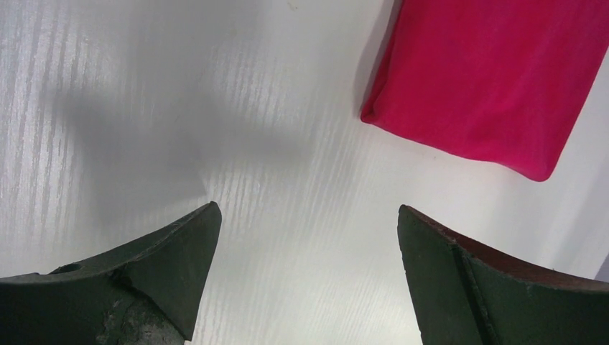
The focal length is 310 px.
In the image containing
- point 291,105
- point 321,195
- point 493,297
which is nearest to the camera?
point 493,297

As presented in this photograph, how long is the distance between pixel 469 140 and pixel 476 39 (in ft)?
0.233

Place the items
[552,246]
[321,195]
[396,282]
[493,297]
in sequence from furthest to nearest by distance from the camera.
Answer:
1. [552,246]
2. [396,282]
3. [321,195]
4. [493,297]

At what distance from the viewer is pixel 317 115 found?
179 millimetres

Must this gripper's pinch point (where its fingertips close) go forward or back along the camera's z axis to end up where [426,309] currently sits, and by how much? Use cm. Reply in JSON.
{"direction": "back", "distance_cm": 3.8}

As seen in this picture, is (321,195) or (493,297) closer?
(493,297)

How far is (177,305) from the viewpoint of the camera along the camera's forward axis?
0.101 m

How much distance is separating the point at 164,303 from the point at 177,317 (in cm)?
1.3

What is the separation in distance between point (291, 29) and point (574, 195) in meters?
0.459

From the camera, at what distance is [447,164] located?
25.4 cm

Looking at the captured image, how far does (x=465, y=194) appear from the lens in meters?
0.282

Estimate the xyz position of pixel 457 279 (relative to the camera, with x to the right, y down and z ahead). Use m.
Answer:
(0.043, 0.030, 0.089)

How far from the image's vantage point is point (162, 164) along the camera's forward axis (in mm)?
147

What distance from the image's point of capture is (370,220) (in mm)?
232

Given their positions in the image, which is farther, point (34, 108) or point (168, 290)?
point (34, 108)

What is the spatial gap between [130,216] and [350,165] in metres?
0.128

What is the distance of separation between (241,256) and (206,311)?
0.133 feet

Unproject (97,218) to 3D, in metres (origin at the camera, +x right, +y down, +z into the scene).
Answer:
(-0.098, 0.020, 0.141)

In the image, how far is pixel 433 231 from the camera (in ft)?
0.355

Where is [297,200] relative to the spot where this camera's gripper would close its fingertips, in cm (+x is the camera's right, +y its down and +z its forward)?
(-0.6, -0.2, 4.4)

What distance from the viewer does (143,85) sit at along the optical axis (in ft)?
0.435

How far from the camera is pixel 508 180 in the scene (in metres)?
0.312

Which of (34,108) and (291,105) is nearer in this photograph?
(34,108)

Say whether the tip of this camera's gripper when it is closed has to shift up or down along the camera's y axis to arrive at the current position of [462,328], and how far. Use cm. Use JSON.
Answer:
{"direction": "down", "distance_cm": 2.6}

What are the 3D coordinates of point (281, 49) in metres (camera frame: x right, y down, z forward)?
(-0.015, -0.063, 0.156)

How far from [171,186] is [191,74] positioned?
5.5 centimetres

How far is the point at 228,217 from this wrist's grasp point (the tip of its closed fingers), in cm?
5.1
